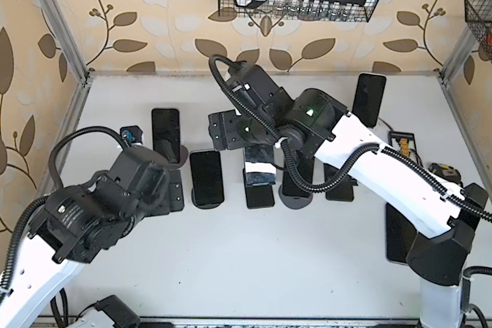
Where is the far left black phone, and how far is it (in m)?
(165, 128), 0.973 m
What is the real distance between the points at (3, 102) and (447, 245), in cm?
91.9
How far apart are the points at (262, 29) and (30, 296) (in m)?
0.908
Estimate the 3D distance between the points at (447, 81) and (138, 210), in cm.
112.4
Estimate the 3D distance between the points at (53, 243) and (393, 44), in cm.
107.1
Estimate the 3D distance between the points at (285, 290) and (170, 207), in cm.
36.5
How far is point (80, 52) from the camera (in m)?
1.220
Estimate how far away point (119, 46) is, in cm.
119.8
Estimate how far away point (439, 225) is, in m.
0.455
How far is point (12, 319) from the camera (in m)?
0.398
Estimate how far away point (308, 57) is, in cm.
122.2
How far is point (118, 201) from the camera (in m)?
0.482
